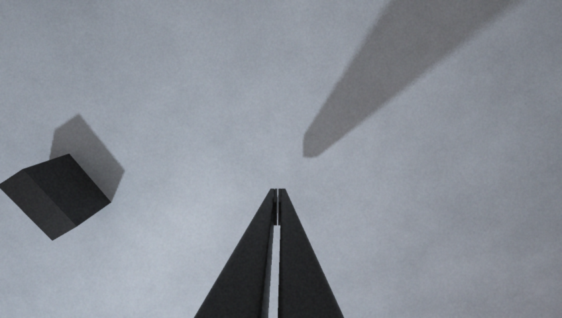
Judging from the image, how far is the spot at pixel <559, 6> from the block at <56, 195>?
[a] 0.112 m
[b] 0.333 m
[c] 0.231 m
[d] 0.161 m
b
Judging from the image, how far is the spot at pixel <334, 256> from the spot at pixel <494, 239>?
[a] 0.204 m
[b] 0.130 m
[c] 0.319 m
[d] 0.083 m
b
Judging from the image, how far is the spot at pixel <213, 260> from the spot at pixel <394, 79>?
[a] 0.196 m
[b] 0.571 m
[c] 0.280 m
[d] 0.400 m
a
